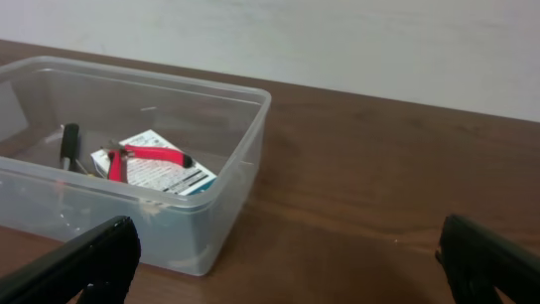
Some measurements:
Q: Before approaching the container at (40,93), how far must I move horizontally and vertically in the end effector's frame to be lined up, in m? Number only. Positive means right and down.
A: [-0.308, 0.061]
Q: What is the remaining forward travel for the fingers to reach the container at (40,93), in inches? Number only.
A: 12.1
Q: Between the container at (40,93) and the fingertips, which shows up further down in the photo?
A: the fingertips
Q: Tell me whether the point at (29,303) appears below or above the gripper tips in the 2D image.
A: below
